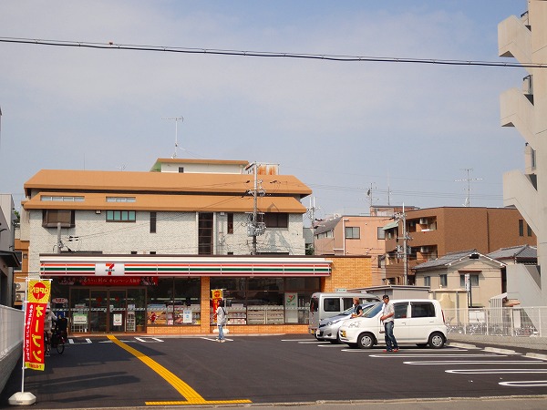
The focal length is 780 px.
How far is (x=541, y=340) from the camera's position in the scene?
26375mm

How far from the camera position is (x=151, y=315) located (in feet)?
149

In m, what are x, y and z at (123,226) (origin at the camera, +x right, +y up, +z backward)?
(-11.35, -1.62, -58.78)

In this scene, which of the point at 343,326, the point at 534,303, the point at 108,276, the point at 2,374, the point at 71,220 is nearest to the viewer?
the point at 2,374

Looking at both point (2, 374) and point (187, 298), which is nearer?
point (2, 374)

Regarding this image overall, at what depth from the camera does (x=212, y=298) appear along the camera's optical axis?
45406mm

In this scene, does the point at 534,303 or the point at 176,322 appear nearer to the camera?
the point at 534,303

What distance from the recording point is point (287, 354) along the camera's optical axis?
23.4m

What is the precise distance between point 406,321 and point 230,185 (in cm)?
3818

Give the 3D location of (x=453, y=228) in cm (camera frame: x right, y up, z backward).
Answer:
(1664, -215, -7175)

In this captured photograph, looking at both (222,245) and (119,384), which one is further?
(222,245)

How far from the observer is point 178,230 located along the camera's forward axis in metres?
59.9

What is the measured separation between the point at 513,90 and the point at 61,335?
22.2 m

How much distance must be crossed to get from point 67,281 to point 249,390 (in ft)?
103

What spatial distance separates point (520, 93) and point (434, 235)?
39.1 metres

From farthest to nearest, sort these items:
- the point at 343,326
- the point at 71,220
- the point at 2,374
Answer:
the point at 71,220 > the point at 343,326 > the point at 2,374

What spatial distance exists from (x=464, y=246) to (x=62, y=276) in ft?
135

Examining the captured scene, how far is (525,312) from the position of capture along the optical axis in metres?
27.1

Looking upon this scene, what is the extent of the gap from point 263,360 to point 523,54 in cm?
2029

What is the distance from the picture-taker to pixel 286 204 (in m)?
61.9

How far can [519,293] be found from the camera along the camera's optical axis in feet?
113

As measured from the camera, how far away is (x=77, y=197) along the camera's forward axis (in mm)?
58844

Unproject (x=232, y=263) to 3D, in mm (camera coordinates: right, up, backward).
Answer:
(-2392, -3467, -45781)
